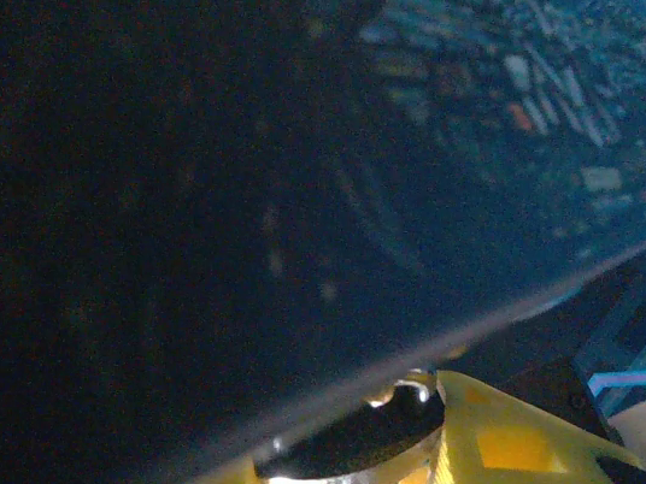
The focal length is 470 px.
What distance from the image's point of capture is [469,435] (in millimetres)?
68

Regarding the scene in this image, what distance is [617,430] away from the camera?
0.553 feet

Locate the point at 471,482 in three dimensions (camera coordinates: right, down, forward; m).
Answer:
(0.018, 0.029, 0.057)

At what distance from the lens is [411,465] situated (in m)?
0.06

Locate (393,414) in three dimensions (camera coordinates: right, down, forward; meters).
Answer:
(0.011, 0.027, 0.073)

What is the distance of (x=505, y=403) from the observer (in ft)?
0.24

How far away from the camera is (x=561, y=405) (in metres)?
0.17

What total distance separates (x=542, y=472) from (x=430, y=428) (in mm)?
17

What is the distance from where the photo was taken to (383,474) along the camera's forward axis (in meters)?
0.06

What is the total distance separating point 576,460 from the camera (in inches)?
2.35

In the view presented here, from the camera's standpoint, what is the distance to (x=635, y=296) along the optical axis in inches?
24.02

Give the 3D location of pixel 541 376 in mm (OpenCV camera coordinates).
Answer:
(83, 51, 175)

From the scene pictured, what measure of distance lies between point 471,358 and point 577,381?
1.948ft

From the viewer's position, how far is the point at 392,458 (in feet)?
0.21
